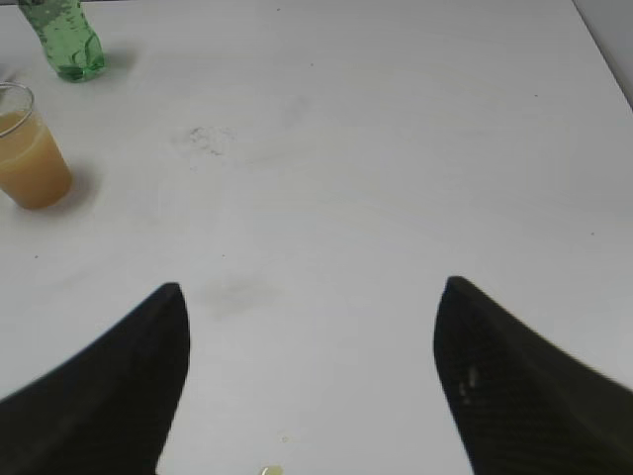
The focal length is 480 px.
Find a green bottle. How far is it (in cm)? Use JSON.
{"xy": [69, 40], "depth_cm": 52.2}
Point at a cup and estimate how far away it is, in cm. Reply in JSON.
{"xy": [36, 177], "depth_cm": 41.2}
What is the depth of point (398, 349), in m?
0.343
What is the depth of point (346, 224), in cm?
41.2
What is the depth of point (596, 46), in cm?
55.1
